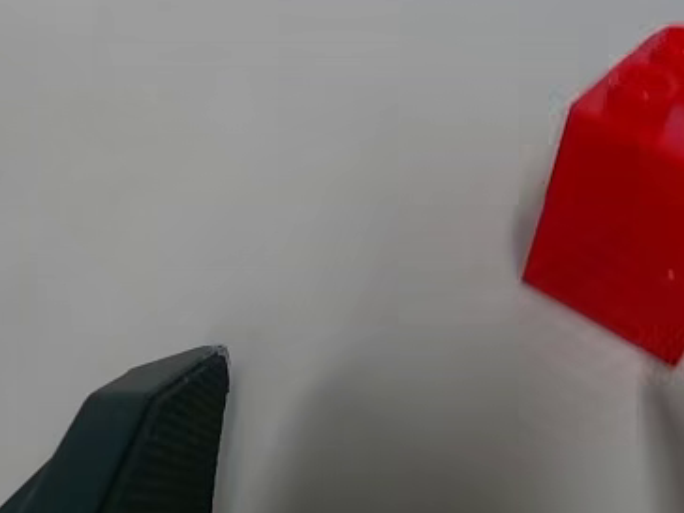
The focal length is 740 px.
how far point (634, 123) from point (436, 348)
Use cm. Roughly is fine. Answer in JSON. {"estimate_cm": 4}
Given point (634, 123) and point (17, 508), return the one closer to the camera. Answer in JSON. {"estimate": "point (17, 508)"}
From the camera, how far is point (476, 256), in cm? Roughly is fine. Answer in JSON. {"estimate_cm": 12}
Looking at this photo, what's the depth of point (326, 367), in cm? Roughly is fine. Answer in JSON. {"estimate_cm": 11}
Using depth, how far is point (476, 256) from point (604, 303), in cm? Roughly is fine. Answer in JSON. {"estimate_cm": 2}
